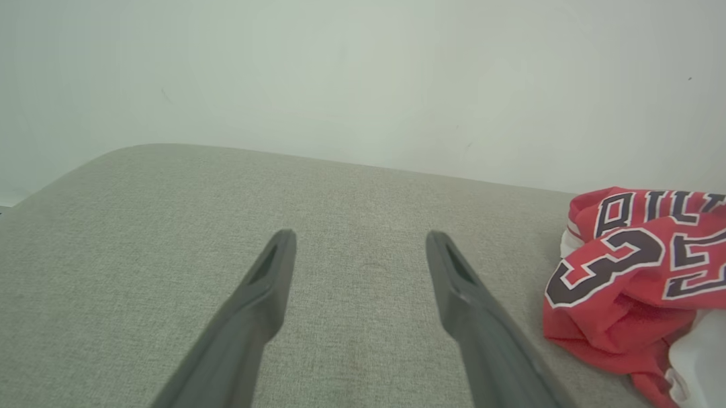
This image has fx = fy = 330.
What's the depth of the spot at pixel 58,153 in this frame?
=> about 628 mm
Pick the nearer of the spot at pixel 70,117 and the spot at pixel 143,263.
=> the spot at pixel 143,263
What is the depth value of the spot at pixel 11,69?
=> about 555 mm
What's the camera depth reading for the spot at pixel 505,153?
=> about 669 mm
